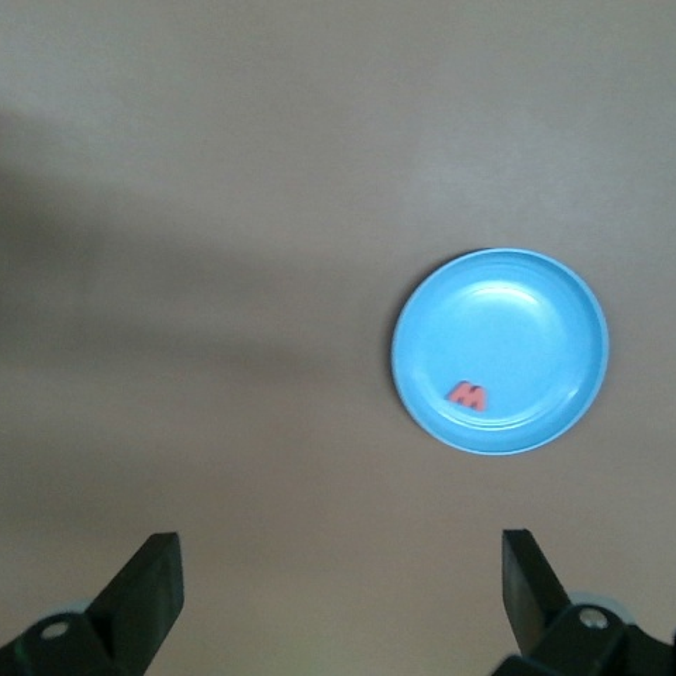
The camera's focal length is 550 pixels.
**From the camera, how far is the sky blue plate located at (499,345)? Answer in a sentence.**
Along the camera's viewing axis, the sky blue plate located at (499,345) is 51.9 cm out.

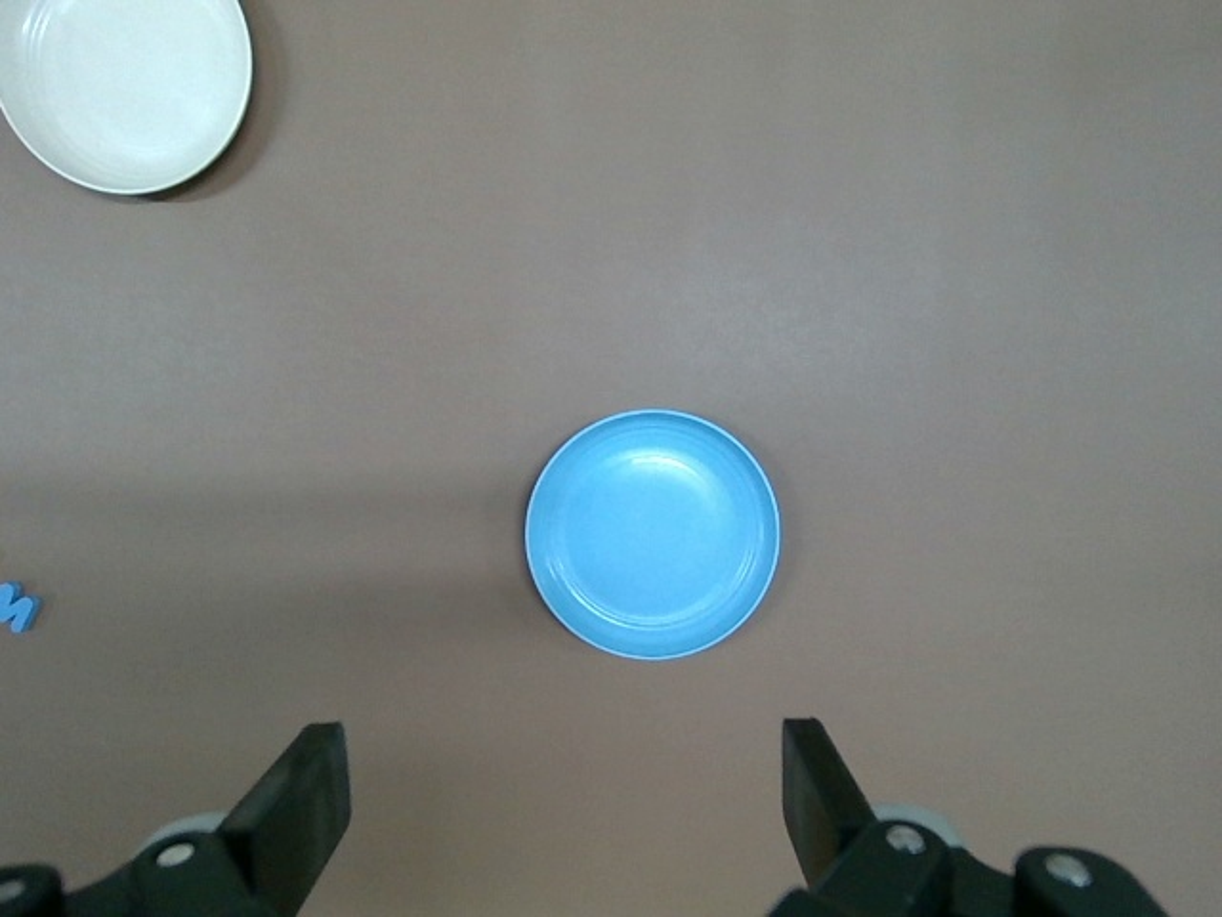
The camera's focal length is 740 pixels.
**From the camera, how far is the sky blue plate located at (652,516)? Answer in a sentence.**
Along the camera's viewing axis, the sky blue plate located at (652,516) is 59.0 cm out.

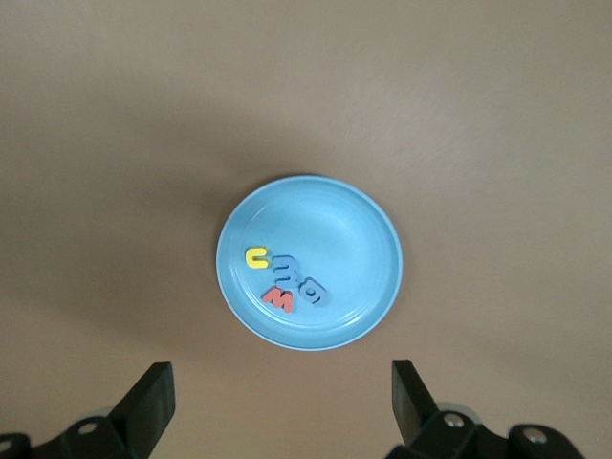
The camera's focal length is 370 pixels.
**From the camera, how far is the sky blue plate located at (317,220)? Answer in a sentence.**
Along the camera's viewing axis, the sky blue plate located at (317,220) is 39.8 cm out.

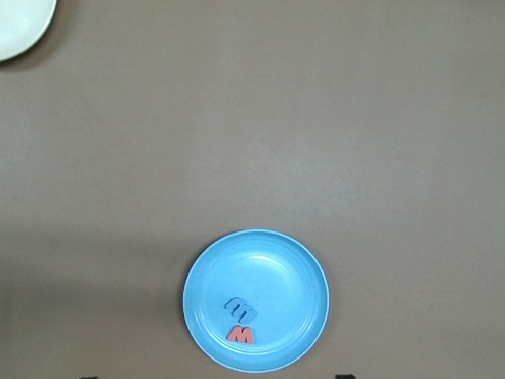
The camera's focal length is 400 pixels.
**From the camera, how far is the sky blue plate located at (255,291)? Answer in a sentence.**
Along the camera's viewing axis, the sky blue plate located at (255,291) is 55.2 cm out.

